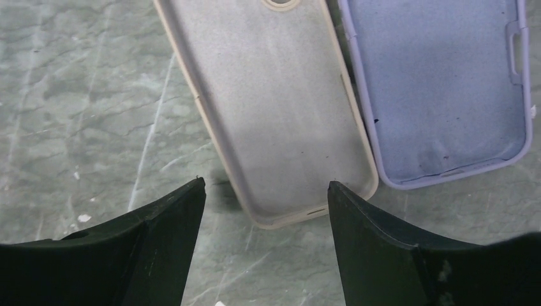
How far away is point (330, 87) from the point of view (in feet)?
0.471

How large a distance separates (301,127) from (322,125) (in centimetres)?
1.1

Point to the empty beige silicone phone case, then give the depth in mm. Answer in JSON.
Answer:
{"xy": [274, 108], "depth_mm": 149}

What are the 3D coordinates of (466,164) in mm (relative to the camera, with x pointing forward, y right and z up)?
(147, 102, -7)

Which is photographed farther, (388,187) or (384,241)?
(388,187)

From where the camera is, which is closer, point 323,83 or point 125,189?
point 323,83

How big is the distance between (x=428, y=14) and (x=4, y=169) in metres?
0.257

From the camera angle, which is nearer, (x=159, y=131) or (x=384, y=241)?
(x=384, y=241)

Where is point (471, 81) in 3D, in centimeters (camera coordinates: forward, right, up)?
(13.7, 9.8, 3.5)

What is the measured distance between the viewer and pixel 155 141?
0.524ft

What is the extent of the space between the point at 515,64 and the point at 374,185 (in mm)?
89

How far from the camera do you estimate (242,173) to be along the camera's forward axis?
161mm

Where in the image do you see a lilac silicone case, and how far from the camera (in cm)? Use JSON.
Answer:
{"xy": [441, 89], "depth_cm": 13.9}

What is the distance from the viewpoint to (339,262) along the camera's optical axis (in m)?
0.121

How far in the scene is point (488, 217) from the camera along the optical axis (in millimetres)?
158

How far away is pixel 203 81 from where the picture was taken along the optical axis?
0.149m

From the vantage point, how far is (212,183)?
16.4 centimetres

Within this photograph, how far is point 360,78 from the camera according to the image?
0.447ft

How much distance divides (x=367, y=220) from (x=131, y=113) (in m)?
0.137
